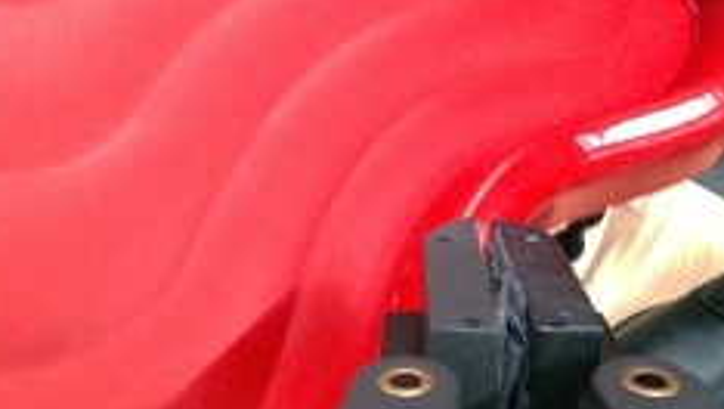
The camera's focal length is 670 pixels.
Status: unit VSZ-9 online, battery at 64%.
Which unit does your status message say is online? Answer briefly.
VSZ-9
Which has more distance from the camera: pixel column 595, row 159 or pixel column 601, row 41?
Pixel column 601, row 41.
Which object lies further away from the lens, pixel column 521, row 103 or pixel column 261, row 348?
Pixel column 521, row 103.
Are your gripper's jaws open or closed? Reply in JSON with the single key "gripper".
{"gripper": "closed"}
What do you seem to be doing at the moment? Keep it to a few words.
gripping a red object by its rim
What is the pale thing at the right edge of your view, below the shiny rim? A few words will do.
a light wood-grained surface
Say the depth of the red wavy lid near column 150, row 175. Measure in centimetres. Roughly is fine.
11 centimetres.
